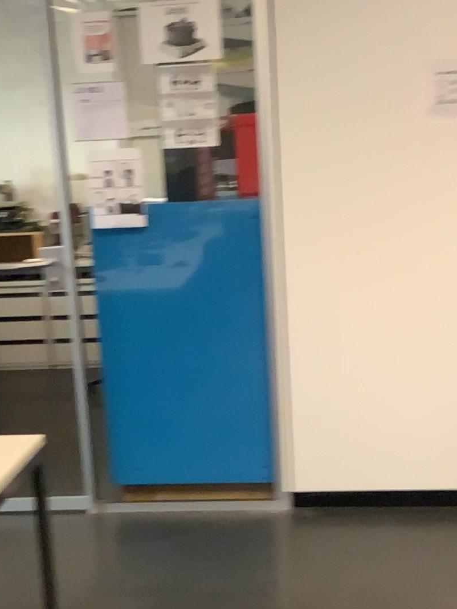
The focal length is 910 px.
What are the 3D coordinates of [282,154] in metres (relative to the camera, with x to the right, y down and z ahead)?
(0.20, -0.56, 3.41)

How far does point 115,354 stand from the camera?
3654mm

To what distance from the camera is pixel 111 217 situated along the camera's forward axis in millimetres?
3557

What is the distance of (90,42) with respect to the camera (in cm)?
340

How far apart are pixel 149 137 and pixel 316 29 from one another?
0.72 m

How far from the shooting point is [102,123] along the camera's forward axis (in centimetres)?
347

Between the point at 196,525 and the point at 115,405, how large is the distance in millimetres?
579

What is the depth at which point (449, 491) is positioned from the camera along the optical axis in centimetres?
362

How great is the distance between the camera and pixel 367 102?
3347mm

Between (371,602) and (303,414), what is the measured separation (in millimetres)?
904

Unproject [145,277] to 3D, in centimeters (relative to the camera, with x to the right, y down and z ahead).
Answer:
(-32, -10, 359)

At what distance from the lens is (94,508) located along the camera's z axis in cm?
375

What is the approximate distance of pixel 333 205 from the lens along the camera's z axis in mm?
3431

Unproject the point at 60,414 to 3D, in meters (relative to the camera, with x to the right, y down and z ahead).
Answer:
(-0.89, 0.58, 4.81)

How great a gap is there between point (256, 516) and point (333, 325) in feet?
2.71

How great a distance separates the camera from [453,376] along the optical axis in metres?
3.51
